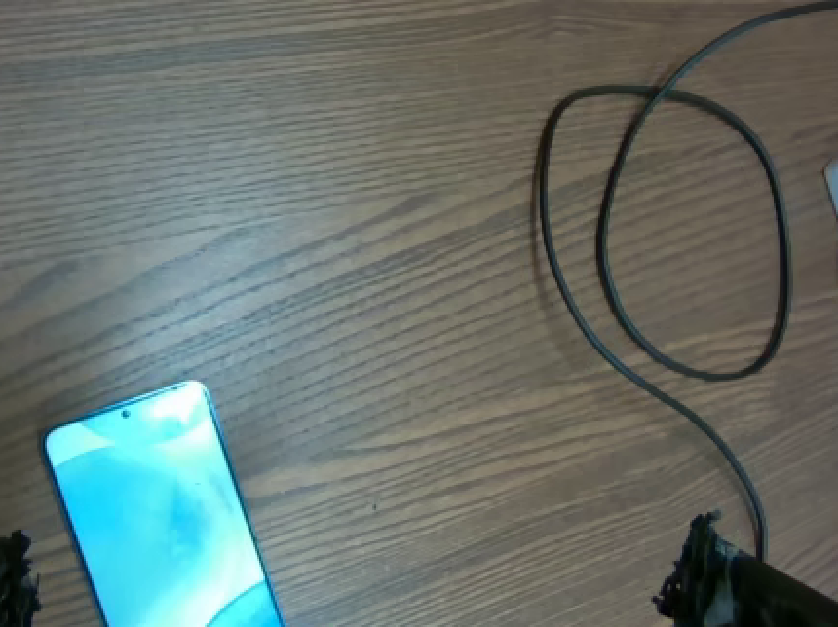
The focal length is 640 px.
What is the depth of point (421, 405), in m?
0.339
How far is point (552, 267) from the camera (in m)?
0.359
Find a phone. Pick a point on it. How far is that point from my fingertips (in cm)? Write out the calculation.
Where the fingertips would meet: pixel (328, 575), depth ≈ 9.5 cm
Phone: pixel (135, 456), depth ≈ 28.3 cm
Forward = object depth − fingertip depth = 28.3 − 9.5 = 18.8 cm
Right of the fingertips ≈ -8.8 cm
Down from the fingertips ≈ 1.3 cm
Straight-line distance = √(forward² + right² + down²) = √(18.8² + (-8.8)² + 1.3²) = 20.8 cm
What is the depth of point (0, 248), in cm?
27.6
